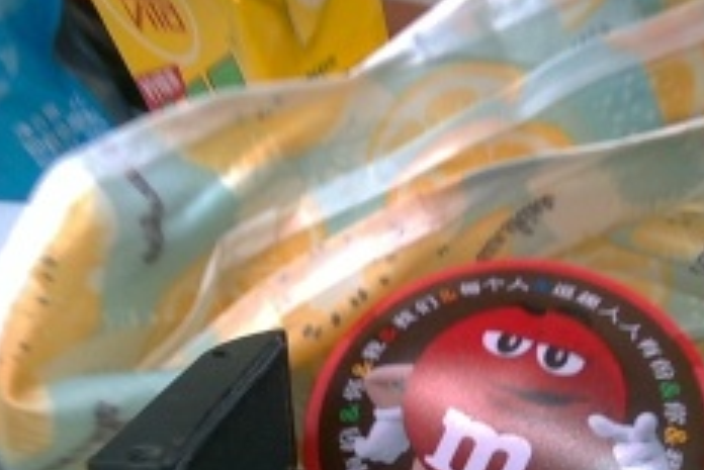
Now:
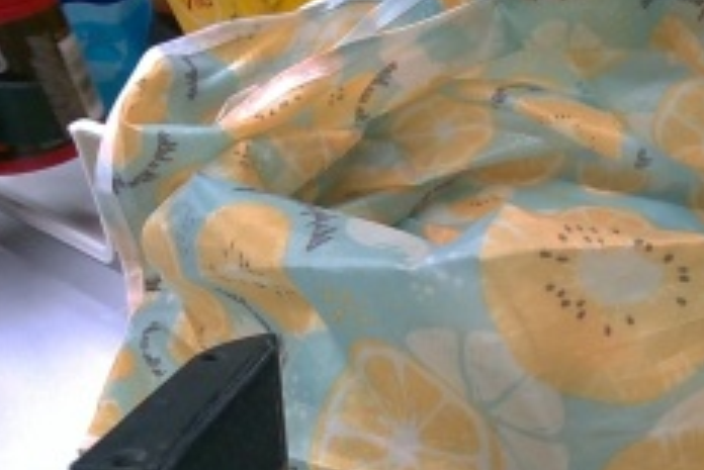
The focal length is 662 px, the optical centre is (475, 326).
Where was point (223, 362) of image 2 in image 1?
on the gripper
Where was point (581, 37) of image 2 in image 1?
out of view
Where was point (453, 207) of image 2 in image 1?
hidden
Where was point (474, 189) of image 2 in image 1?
hidden
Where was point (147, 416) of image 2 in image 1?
on the gripper
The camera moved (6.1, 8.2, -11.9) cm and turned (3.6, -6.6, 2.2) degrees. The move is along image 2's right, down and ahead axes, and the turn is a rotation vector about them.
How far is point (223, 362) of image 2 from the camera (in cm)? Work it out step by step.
Same point in image 1: it moves with the camera, so can't triangulate
Depth by eye ≈ 8.7 cm
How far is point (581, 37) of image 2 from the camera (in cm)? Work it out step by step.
Same point in image 1: out of view, so can't triangulate
Depth by eye ≈ 24.0 cm
